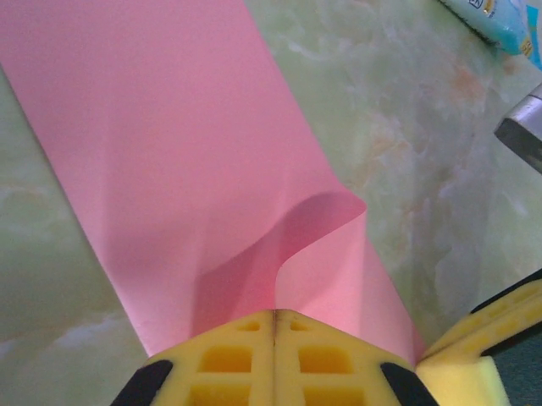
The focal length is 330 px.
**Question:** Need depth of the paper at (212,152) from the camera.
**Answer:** 123 mm

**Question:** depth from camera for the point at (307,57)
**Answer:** 162 mm

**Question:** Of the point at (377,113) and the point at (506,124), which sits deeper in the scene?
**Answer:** The point at (377,113)

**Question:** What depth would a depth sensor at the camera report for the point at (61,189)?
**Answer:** 96 mm

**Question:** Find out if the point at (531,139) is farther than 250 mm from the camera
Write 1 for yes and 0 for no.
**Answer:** 0

